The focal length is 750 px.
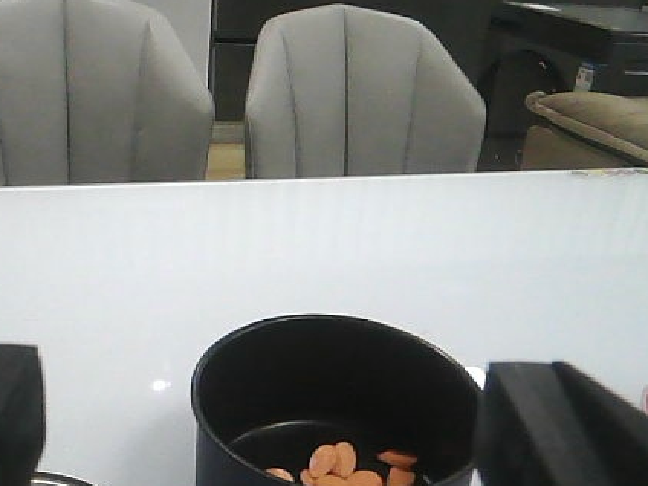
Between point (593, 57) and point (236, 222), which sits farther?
point (593, 57)

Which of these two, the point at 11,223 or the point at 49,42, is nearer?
the point at 11,223

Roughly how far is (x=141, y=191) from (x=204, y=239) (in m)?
0.152

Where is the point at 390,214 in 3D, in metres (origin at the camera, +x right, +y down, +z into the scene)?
(0.080, -0.035, 0.918)

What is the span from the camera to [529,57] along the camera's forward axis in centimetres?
224.2

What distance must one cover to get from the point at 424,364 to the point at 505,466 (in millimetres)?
385

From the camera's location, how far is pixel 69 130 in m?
1.310

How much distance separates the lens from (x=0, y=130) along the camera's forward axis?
123.3 centimetres

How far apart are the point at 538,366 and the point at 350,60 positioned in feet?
4.548

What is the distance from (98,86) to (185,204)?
523mm

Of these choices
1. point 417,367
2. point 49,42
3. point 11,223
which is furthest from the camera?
point 49,42

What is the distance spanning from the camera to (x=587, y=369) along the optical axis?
648 mm

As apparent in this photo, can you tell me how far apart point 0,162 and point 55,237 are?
556mm

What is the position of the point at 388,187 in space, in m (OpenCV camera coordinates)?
(0.086, -0.075, 1.007)

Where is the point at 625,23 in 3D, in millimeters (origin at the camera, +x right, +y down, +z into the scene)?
(813, -595, 2094)

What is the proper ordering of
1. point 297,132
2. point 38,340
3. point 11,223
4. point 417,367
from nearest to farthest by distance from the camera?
point 417,367, point 38,340, point 11,223, point 297,132

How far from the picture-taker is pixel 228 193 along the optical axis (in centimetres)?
92.8

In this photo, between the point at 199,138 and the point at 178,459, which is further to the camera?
the point at 199,138

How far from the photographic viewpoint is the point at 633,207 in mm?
1021

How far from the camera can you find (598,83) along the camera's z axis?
199.5cm

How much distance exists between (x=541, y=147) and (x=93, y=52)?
1.155 m

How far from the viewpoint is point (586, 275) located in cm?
81.6

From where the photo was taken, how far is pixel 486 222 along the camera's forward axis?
0.922m
